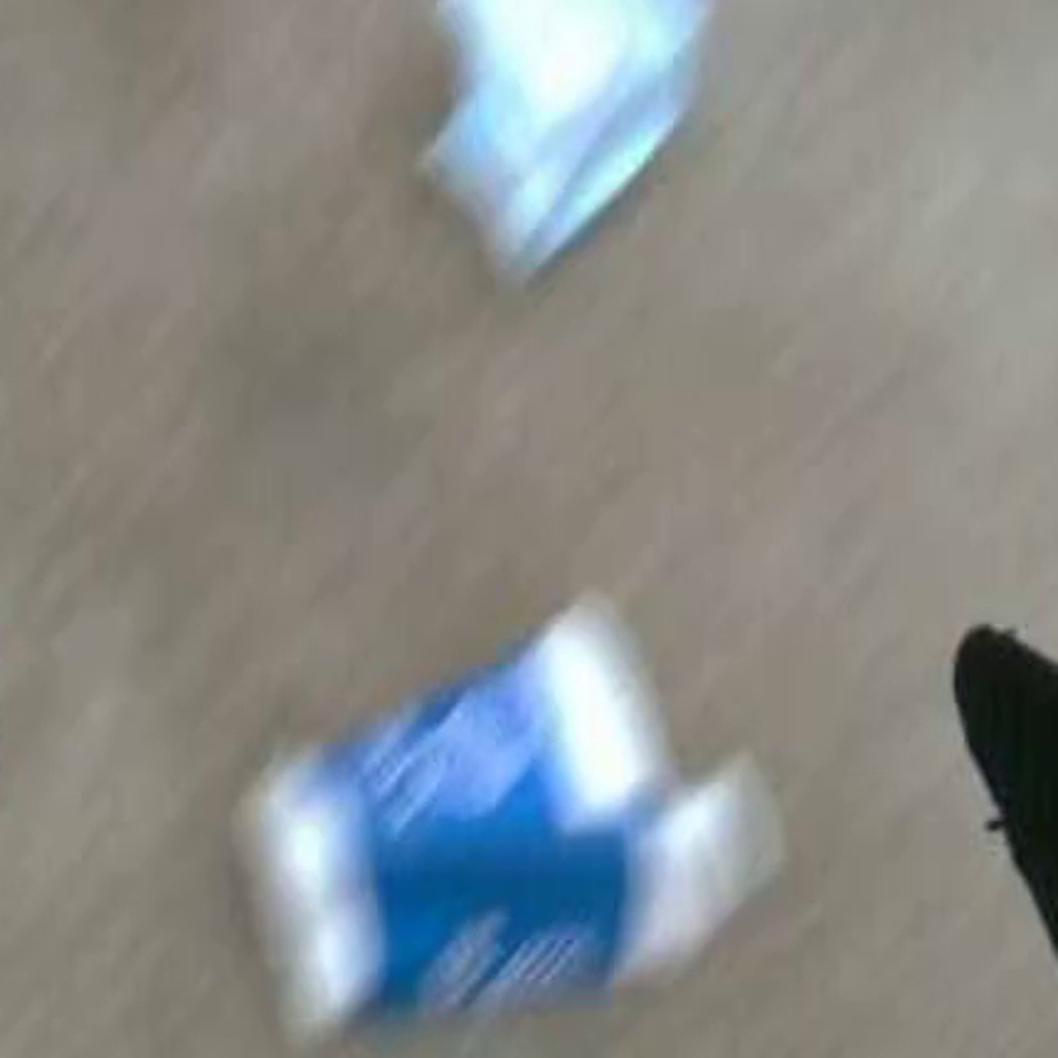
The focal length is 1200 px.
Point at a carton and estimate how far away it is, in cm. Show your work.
Location: (501, 844)
Edges: (270, 970), (670, 761)
Size in pixels = √((670 - 270)² + (970 - 761)²) = 451 px
Physical size ≈ 12.9 cm
Depth = focal length · physical size / size in pixels = 1200 · 12.9 / 451 = 34.3 cm
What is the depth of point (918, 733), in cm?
36.6
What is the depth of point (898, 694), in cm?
37.0
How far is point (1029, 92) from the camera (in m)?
0.45
